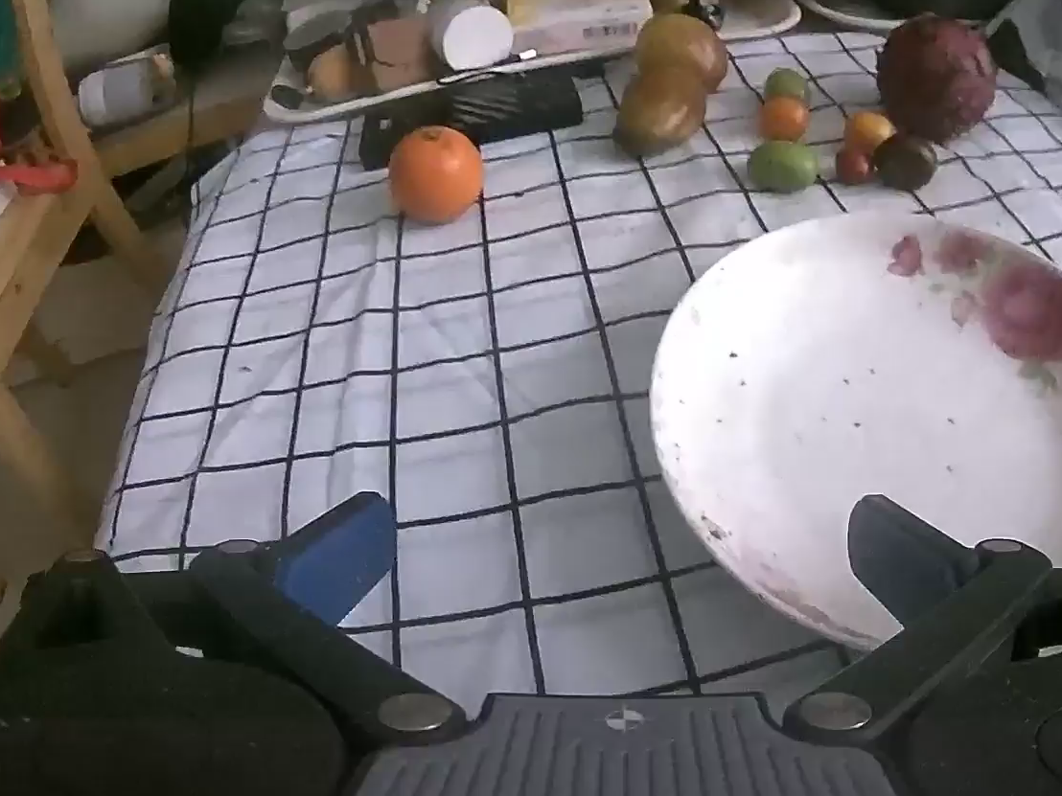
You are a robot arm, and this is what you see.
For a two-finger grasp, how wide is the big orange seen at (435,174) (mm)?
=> 50 millimetres
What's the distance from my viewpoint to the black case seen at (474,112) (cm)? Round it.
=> 44 centimetres
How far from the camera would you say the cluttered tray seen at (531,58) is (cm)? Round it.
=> 48 centimetres
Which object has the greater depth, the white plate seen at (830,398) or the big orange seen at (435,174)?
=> the big orange
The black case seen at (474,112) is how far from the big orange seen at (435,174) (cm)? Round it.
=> 11 centimetres
